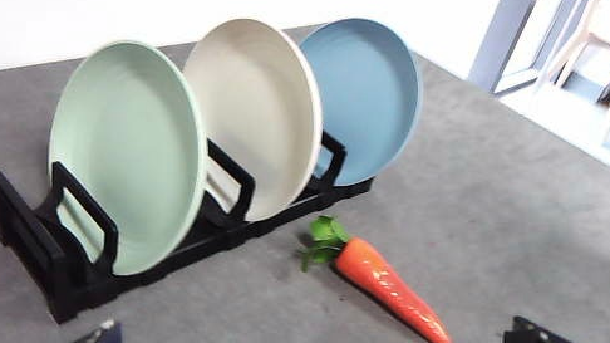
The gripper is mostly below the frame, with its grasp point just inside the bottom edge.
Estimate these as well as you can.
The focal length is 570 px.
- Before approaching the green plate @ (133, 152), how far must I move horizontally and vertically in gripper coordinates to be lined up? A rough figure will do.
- Left 17 centimeters, down 5 centimeters.
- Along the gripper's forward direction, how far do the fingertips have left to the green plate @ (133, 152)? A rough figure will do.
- ~41 centimeters.
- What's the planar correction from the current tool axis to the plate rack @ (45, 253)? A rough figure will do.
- Left 21 centimeters, down 11 centimeters.
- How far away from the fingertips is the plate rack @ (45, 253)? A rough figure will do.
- ~37 centimeters.
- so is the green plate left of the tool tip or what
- Yep.
